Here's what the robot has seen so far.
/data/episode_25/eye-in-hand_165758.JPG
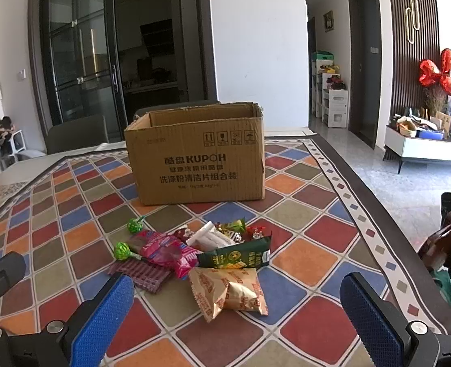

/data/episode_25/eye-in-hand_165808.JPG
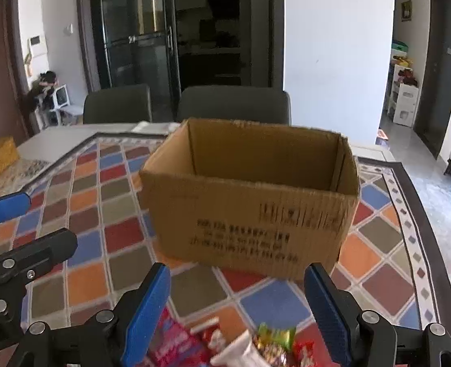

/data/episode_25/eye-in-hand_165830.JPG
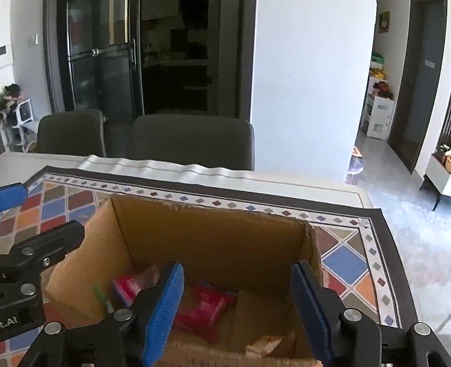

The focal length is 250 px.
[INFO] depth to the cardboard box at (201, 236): 28 centimetres.
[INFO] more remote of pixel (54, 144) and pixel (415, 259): Pixel (415, 259).
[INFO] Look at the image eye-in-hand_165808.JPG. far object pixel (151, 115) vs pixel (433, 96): Pixel (433, 96).
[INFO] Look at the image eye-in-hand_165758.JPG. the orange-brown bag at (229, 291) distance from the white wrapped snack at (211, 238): 9 centimetres.
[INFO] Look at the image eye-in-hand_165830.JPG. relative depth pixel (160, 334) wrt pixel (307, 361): -5 centimetres.
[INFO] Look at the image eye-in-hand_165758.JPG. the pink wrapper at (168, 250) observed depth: 31 centimetres.
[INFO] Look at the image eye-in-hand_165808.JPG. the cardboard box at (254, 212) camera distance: 24 centimetres.
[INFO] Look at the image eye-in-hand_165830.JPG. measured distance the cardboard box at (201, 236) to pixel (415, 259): 164 centimetres.
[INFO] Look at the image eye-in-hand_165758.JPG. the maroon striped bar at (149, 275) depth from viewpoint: 29 centimetres.
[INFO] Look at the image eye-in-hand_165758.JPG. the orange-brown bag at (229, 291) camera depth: 23 centimetres.
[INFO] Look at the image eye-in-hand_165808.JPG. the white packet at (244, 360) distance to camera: 19 centimetres.
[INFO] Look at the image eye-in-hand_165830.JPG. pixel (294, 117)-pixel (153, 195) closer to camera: Pixel (153, 195).
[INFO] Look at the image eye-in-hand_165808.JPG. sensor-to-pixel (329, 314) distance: 8 centimetres.
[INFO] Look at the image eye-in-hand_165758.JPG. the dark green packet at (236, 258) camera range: 27 centimetres.
